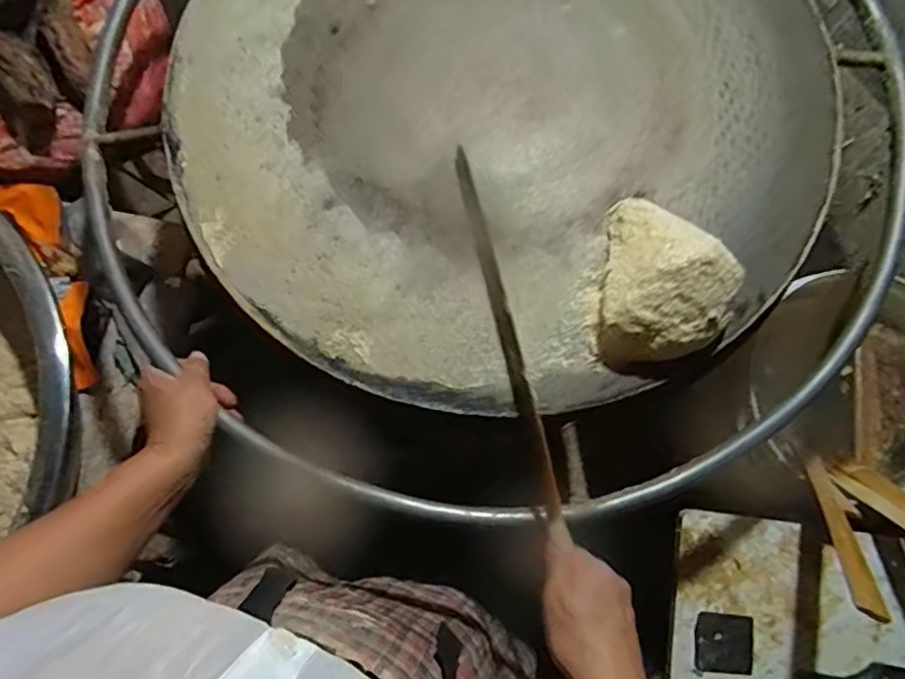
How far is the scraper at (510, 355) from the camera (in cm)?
52.8
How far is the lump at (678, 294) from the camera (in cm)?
51.1
